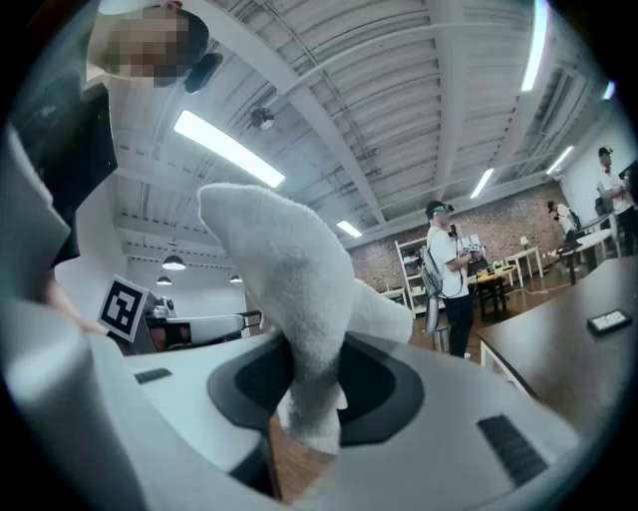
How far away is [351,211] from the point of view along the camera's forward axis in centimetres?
384.8

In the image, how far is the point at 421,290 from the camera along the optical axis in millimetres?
3257

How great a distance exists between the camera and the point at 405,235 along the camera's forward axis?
13.459 ft

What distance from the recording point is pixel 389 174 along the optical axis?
2.581 m

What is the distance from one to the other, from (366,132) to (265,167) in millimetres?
1432

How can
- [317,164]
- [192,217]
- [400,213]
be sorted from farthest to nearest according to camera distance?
1. [400,213]
2. [192,217]
3. [317,164]

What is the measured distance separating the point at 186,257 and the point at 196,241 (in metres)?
2.122

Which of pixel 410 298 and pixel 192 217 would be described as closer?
pixel 192 217

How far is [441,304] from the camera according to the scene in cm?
301.9

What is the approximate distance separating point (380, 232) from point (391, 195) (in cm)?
134.3

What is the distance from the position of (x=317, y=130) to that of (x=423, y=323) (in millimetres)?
3805

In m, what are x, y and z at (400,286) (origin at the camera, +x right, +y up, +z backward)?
(2.350, -0.913, -3.986)

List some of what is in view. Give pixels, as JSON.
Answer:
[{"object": "cloth", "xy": [287, 270]}]

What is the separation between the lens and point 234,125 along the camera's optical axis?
1233 mm

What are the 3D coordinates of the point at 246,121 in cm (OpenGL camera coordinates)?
(-77.7, 145.2, -122.4)

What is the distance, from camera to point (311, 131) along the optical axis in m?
1.575

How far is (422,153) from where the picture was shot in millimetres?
2041

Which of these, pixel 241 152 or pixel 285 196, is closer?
pixel 241 152
